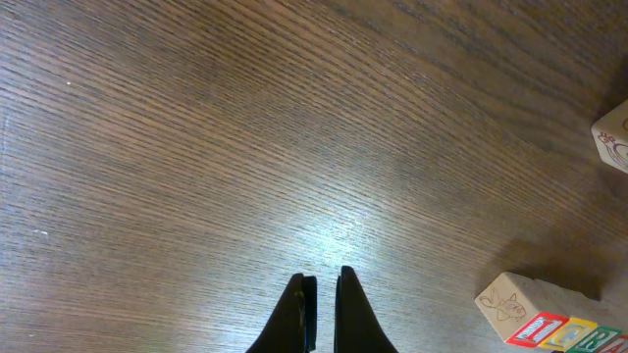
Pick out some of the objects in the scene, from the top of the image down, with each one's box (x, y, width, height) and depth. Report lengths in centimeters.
wooden toy block: [475, 272, 94, 76]; 18.2 cm
wooden toy block: [535, 279, 63, 72]; 19.2 cm

